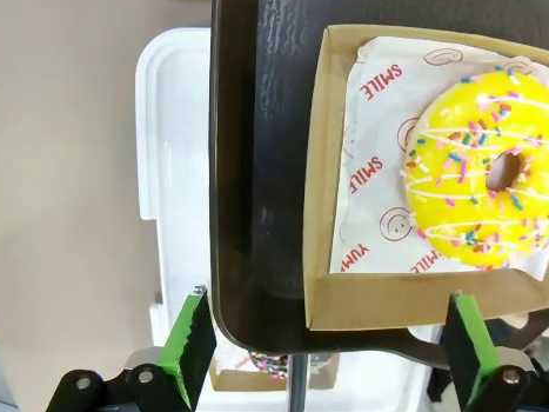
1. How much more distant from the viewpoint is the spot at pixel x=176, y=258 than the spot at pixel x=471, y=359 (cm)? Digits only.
34.0
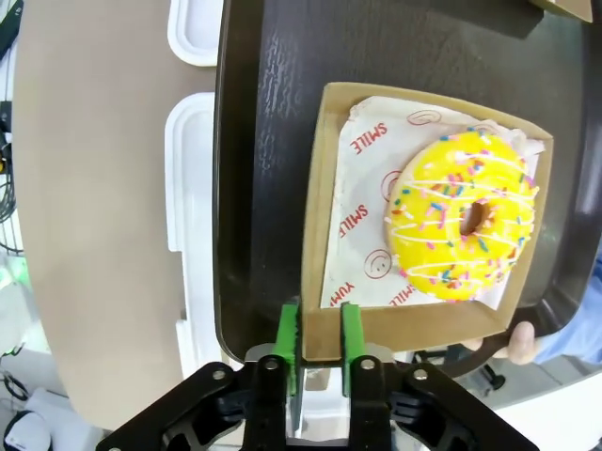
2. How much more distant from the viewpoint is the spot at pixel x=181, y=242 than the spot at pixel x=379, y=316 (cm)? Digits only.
19.7
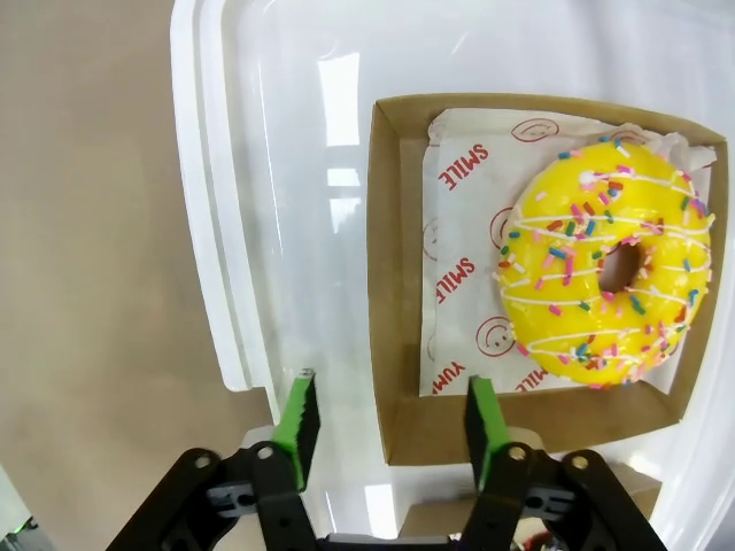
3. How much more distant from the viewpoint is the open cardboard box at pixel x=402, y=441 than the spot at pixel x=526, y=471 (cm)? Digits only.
6.5
